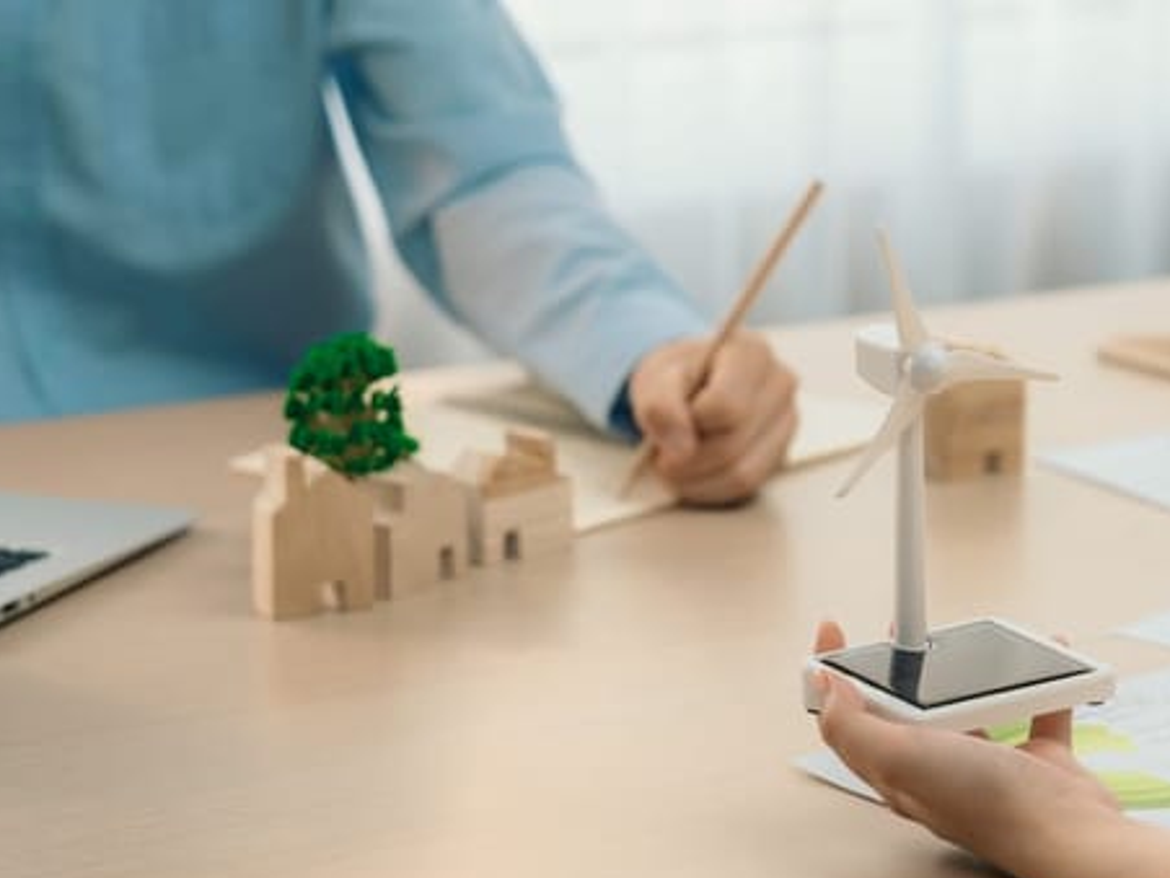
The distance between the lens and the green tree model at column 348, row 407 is 60.6in.
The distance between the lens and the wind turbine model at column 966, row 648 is 54.4in.
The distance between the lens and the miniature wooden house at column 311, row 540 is 60.1in.
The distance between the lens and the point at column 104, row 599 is 61.2in.
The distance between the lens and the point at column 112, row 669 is 58.0in.
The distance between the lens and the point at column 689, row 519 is 65.8in.
